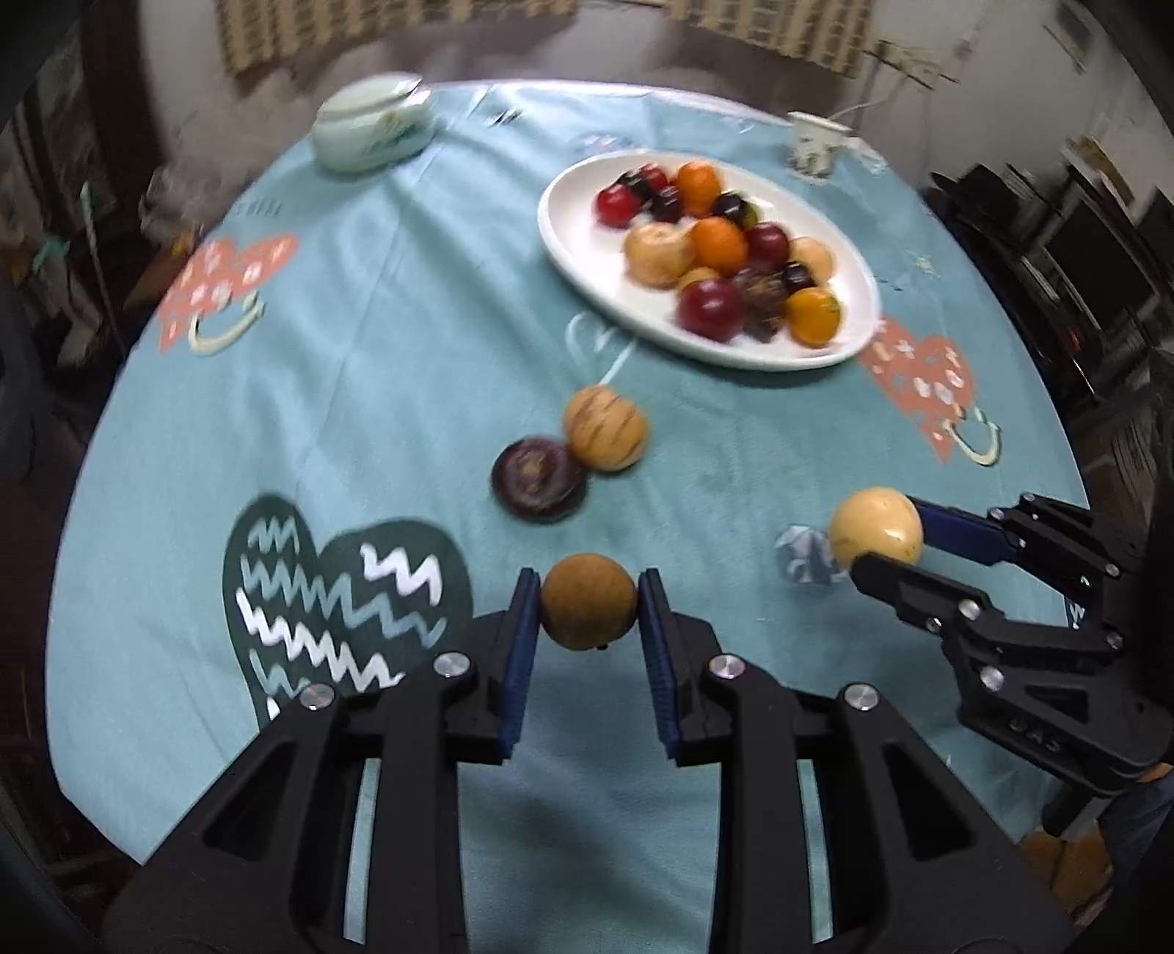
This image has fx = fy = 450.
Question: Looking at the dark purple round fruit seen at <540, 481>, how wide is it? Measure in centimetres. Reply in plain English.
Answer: The dark purple round fruit seen at <540, 481> has a width of 3.8 cm.

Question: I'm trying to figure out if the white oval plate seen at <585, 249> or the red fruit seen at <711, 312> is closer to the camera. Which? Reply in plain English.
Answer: Looking at the white oval plate seen at <585, 249> and the red fruit seen at <711, 312>, what sits nearer the lens is the red fruit.

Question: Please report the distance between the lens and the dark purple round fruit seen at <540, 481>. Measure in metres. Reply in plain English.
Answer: The dark purple round fruit seen at <540, 481> sits 0.196 m from the camera.

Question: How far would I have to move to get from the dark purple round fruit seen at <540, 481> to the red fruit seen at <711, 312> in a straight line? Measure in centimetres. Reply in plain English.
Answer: The direct distance between the dark purple round fruit seen at <540, 481> and the red fruit seen at <711, 312> works out to 12.9 cm.

